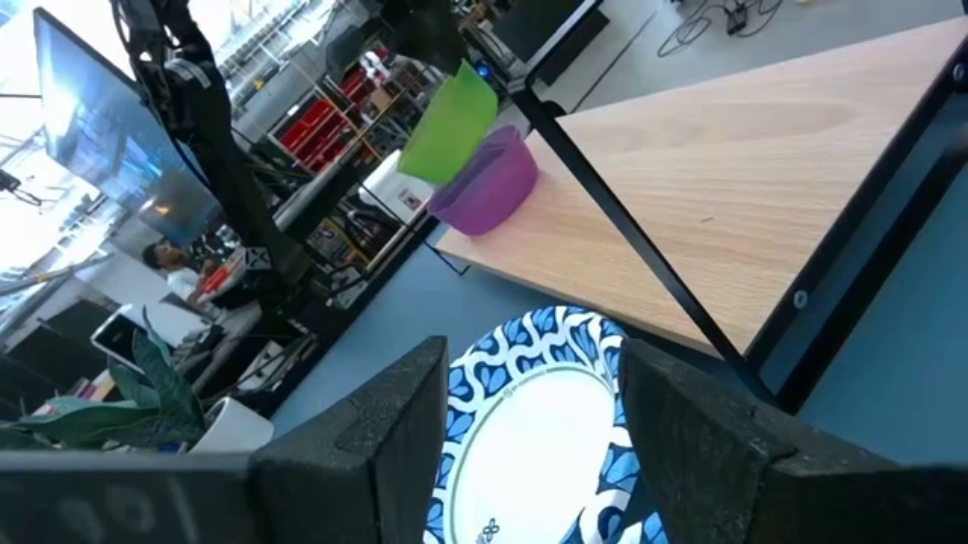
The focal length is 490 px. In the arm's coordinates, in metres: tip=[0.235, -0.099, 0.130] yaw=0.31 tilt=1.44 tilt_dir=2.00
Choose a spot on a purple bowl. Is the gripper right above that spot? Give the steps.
Purple bowl: pixel (489, 189)
Where the gripper would land: below the image
Error right in the image: about -0.069 m
Error up in the image: about 0.348 m
Image right, in the arm's axes = (cos(yaw), sin(yaw)) = (cos(0.31), sin(0.31)) = (0.952, 0.305)
Image up, in the arm's axes = (-sin(yaw), cos(yaw)) = (-0.305, 0.952)
Move = error right * image right + error up * image up = -0.069 * (0.952, 0.305) + 0.348 * (-0.305, 0.952) = (-0.172, 0.310) m
New position = tip + move = (0.235, -0.099) + (-0.172, 0.310) = (0.063, 0.211) m
Length of the move = sqrt((-0.172)^2 + 0.310^2) = 0.355 m
Lined up (within 0.02 m)? 0.355 >= 0.02, so no
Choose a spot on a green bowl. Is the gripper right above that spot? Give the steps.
Green bowl: pixel (459, 118)
Where the gripper would land: below the image
Error right in the image: about -0.049 m
Error up in the image: about 0.371 m
Image right, in the arm's axes = (cos(yaw), sin(yaw)) = (cos(0.31), sin(0.31)) = (0.952, 0.305)
Image up, in the arm's axes = (-sin(yaw), cos(yaw)) = (-0.305, 0.952)
Move = error right * image right + error up * image up = -0.049 * (0.952, 0.305) + 0.371 * (-0.305, 0.952) = (-0.160, 0.338) m
New position = tip + move = (0.235, -0.099) + (-0.160, 0.338) = (0.075, 0.239) m
Length of the move = sqrt((-0.160)^2 + 0.338^2) = 0.374 m
Lined up (within 0.02 m)? 0.374 >= 0.02, so no
